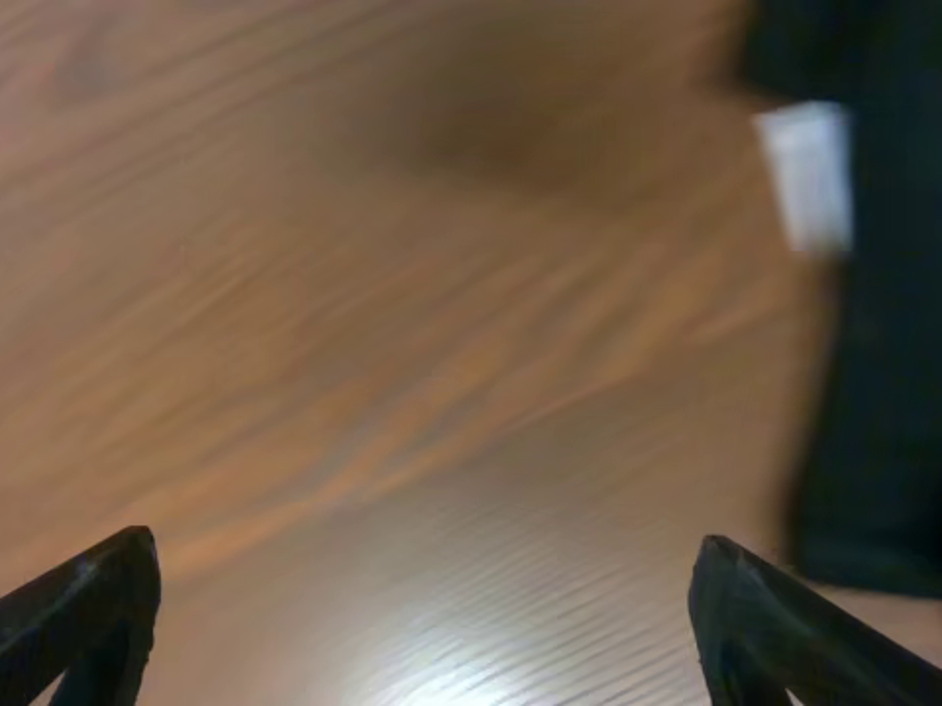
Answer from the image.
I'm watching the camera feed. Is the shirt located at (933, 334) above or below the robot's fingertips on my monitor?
Above
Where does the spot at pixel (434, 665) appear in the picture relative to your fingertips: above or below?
Below
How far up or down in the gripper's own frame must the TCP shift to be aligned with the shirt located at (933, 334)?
Down 1.1 in
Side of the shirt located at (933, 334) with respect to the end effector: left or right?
Right
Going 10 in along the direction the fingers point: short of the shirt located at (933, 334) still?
Nope
